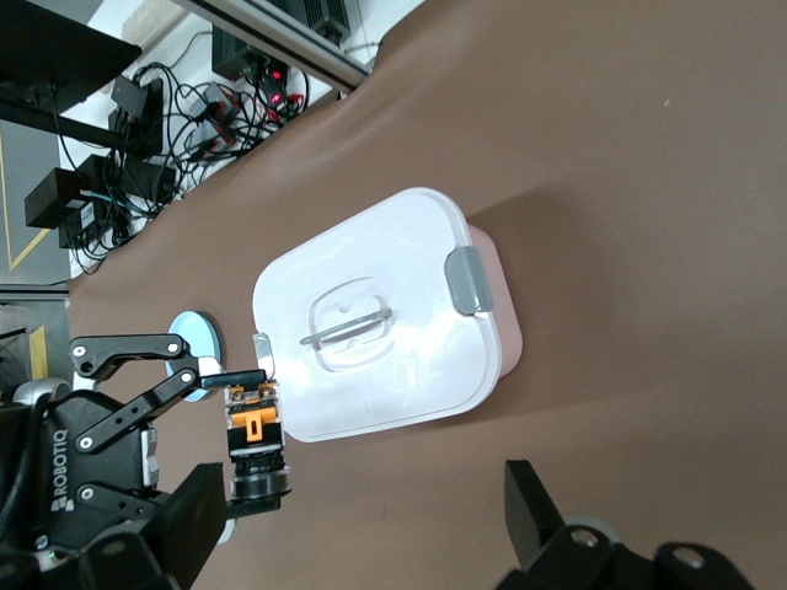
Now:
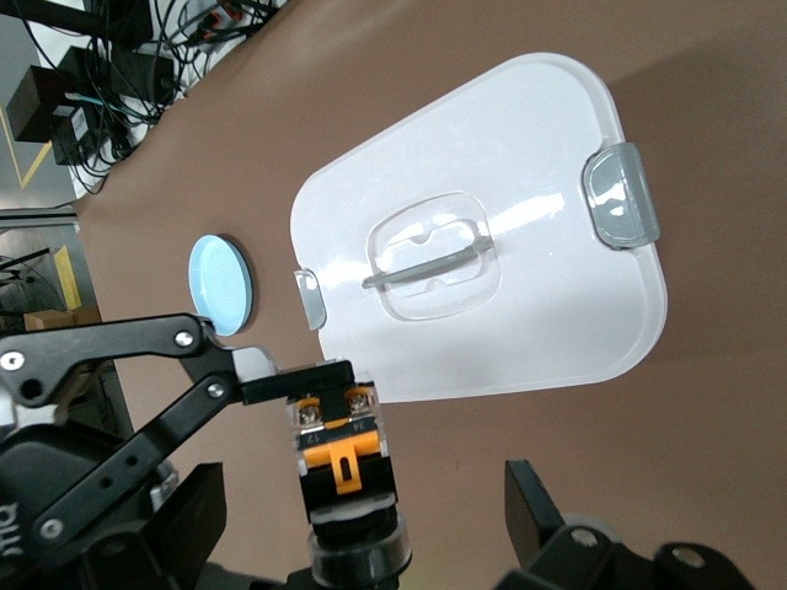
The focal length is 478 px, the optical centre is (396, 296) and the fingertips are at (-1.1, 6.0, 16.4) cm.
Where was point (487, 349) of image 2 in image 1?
[386, 392]
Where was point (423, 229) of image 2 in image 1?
[347, 302]
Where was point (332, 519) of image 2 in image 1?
[245, 455]
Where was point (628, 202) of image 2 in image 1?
[470, 284]
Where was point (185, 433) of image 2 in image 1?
[165, 399]
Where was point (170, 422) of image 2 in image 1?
[158, 392]
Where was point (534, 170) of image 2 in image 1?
[416, 262]
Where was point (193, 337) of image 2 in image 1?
[178, 347]
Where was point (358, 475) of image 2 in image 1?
[261, 432]
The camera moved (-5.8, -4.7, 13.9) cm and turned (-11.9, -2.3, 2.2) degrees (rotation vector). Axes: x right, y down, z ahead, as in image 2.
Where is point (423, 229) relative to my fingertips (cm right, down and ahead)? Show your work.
Match in image 1: (347, 302)
Lens distortion: small
Without the rotation = (347, 302) rotated by (11.9, 2.3, -2.2) degrees = (364, 203)
Shift in x = 364 - 423 = -59 px
Pixels from centre = 364 - 396 = -32 px
Depth = (focal length * move right - pixels from centre * move ahead) / shift = (478 * (-5.8) - (-32) * 13.9) / (-59) = (-2772.4 - (-444.8)) / (-59) = -2327.6 / (-59) = 39.5 cm
Right of the camera = (x - centre x) * depth / focal length = (423 - 396) * 39.5 / 478 = 2.2 cm
Down from the camera = (y - centre y) * depth / focal length = (229 - 296) * 39.5 / 478 = -5.5 cm
Offset = (right, down, depth) - fingertips = (2.2, -5.5, 39.5) - (-1.1, 6.0, 16.4) = (3.3, -11.5, 23.1) cm
Would the fingertips close on that exact spot? no
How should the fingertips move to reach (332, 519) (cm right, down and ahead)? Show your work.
Match in image 1: (245, 455)
Lens distortion: small
Without the rotation = (245, 455) rotated by (11.9, 2.3, -2.2) degrees = (276, 354)
Shift in y = 354 - 519 = -165 px
Pixels from centre = 354 - 296 = 58 px
Depth = (focal length * move down - pixels from centre * move ahead) / shift = (478 * (-4.7) - 58 * 13.9) / (-165) = (-2246.6 - 806.2) / (-165) = -3052.8 / (-165) = 18.5 cm
Right of the camera = (x - centre x) * depth / focal length = (332 - 396) * 18.5 / 478 = -2.5 cm
Down from the camera = (y - centre y) * depth / focal length = (519 - 296) * 18.5 / 478 = 8.6 cm
Offset = (right, down, depth) - fingertips = (-2.5, 8.6, 18.5) - (-1.1, 6.0, 16.4) = (-1.4, 2.6, 2.1) cm
Would the fingertips close on that exact spot? no
